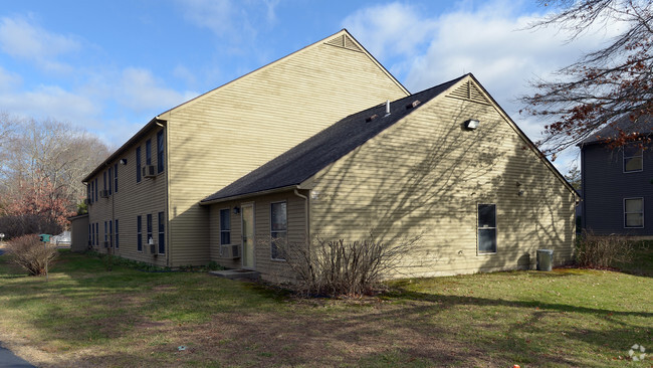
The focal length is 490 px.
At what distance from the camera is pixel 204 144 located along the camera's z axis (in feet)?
55.4

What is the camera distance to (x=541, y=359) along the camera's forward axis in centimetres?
592

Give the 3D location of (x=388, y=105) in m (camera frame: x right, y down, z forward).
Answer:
(1.92, -2.45, 15.10)

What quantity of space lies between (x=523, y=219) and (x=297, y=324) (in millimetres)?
9899

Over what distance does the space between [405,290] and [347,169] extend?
10.5 ft

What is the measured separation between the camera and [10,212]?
37375 millimetres

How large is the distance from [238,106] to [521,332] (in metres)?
13.0

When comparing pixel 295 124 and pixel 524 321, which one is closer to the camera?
pixel 524 321

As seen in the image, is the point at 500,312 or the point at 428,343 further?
the point at 500,312

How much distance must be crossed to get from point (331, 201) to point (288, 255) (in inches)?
77.7

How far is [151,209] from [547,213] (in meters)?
13.9

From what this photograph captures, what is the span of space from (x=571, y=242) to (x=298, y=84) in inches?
441

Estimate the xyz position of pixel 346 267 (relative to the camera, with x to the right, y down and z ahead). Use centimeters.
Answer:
(40, 173, 1005)

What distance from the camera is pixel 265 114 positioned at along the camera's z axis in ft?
59.2

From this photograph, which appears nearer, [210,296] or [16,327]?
[16,327]

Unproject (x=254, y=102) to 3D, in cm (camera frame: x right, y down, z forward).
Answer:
(-263, -300, 1786)

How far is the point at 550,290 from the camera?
11.2m

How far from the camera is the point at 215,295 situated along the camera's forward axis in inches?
421

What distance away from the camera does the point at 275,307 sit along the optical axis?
9219mm

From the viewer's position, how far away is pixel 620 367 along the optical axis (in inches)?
221

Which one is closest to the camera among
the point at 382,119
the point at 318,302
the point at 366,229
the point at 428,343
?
the point at 428,343

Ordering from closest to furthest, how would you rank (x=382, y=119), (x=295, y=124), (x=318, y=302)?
1. (x=318, y=302)
2. (x=382, y=119)
3. (x=295, y=124)

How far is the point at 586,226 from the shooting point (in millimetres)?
25750
